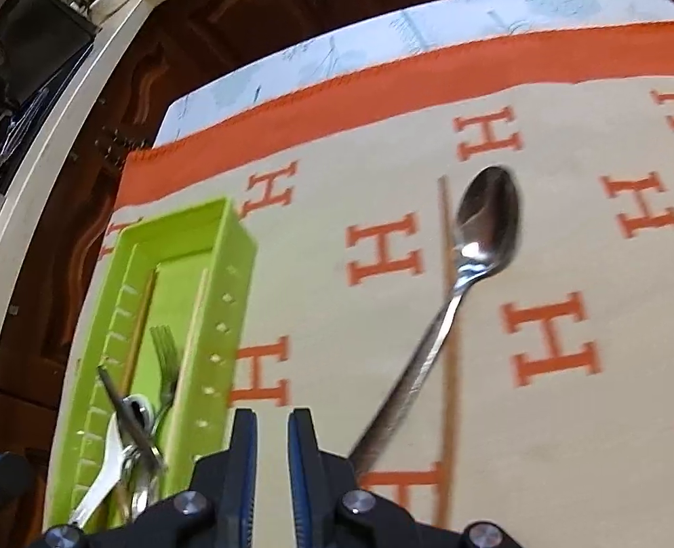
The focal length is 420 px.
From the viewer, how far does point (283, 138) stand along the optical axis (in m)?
0.351

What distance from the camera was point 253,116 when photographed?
388mm

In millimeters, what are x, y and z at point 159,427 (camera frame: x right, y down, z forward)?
(-120, 105, 251)

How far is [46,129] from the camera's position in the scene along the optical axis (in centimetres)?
45.8

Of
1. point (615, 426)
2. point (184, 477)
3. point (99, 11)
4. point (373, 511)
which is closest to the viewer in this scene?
point (373, 511)

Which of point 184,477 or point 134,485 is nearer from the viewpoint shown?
point 184,477

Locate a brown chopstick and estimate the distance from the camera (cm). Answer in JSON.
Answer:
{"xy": [451, 399], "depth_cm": 19.9}

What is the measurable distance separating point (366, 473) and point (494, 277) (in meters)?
0.126

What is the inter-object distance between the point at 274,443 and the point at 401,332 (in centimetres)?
9.6

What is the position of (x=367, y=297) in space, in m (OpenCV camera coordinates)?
(0.018, 0.014, 0.246)

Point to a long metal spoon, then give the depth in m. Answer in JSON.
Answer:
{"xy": [485, 224], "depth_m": 0.218}

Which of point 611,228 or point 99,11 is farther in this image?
point 99,11

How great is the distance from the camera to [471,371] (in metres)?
0.202

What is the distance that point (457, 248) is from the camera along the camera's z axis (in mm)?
230

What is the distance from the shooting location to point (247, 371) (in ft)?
0.827

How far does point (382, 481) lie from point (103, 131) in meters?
0.616

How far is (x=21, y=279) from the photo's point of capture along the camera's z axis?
36.9 centimetres

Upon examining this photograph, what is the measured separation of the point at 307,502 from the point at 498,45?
37.7 cm

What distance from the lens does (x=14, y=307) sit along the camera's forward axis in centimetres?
35.3
